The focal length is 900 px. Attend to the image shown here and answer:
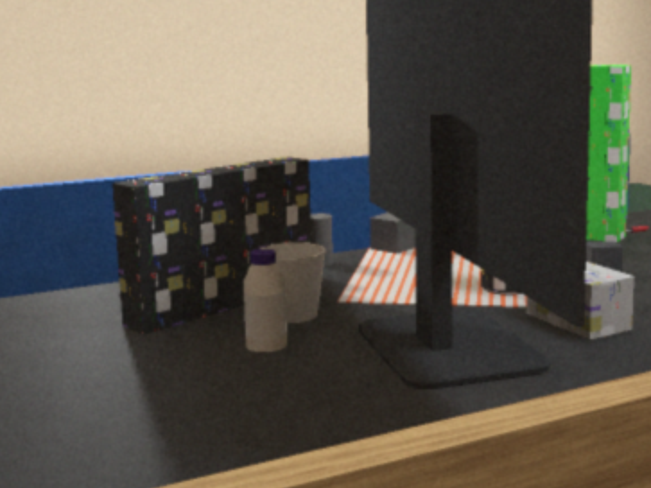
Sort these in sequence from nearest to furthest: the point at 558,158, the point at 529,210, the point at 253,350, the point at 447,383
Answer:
the point at 558,158 → the point at 529,210 → the point at 447,383 → the point at 253,350

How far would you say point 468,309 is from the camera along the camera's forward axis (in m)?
1.177

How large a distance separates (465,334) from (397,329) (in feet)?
0.277

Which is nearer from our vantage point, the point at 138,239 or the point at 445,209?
the point at 445,209

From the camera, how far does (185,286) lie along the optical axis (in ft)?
3.890

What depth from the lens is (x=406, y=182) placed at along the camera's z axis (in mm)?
1151

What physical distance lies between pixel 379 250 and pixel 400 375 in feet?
1.864

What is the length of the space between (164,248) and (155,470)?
405mm

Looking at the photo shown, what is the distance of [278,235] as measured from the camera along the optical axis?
4.215 feet

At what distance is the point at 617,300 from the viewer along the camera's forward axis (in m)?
1.080

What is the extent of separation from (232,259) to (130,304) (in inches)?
5.92

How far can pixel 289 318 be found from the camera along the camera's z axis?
1177 mm

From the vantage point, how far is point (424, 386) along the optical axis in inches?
37.35

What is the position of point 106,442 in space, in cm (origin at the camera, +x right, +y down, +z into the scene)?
(-20.3, 18.4, 85.9)

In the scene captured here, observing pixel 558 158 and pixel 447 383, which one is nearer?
pixel 558 158

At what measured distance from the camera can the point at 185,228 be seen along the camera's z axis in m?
1.171

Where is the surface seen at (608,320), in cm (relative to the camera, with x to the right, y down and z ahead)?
(34.2, 9.2, 108.0)
